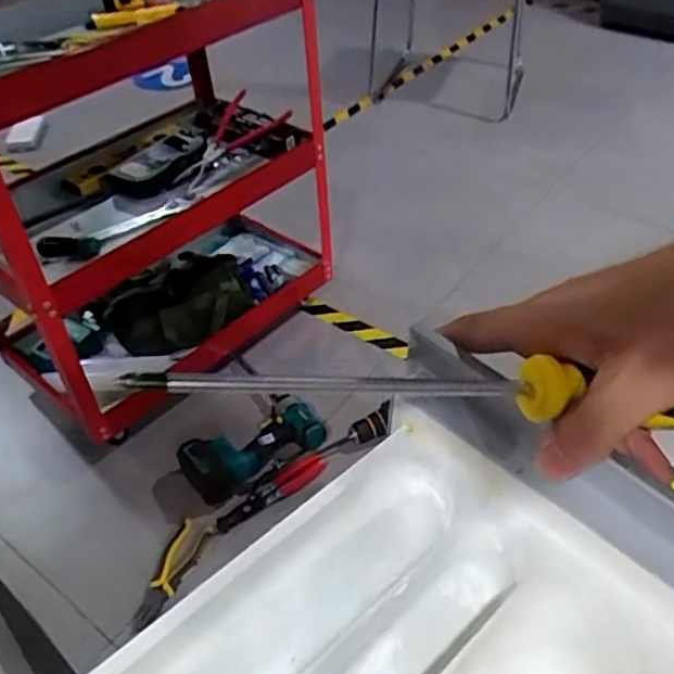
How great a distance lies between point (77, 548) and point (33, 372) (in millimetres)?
336

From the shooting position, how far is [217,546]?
112.8cm

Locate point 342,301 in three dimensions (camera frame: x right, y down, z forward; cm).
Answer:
(1.5, -9.8, 181.5)

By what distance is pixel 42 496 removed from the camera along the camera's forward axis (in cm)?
119.3

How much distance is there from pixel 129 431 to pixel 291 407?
1.020 feet

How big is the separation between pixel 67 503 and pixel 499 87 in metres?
1.989

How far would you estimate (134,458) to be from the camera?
1285mm

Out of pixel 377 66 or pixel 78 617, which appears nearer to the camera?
pixel 78 617

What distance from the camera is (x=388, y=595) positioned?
28.5 cm

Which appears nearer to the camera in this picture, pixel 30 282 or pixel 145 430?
pixel 30 282

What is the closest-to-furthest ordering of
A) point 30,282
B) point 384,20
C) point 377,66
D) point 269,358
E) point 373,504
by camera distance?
point 373,504, point 30,282, point 269,358, point 384,20, point 377,66

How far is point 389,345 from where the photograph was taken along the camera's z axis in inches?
61.53

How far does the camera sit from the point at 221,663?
25.9 cm

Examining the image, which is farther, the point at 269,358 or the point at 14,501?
the point at 269,358

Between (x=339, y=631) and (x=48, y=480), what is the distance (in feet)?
3.571

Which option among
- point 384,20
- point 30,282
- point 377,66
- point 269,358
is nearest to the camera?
point 30,282

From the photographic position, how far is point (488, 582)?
0.291 meters

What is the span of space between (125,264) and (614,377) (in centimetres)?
97.2

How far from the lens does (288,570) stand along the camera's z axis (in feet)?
0.928

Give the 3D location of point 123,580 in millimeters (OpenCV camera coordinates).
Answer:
(-372, 423, 1145)

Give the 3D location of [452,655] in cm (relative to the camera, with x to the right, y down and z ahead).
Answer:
(4.8, 13.2, 27.3)

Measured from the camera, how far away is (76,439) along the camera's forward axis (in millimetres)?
1204

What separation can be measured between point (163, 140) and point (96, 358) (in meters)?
0.473
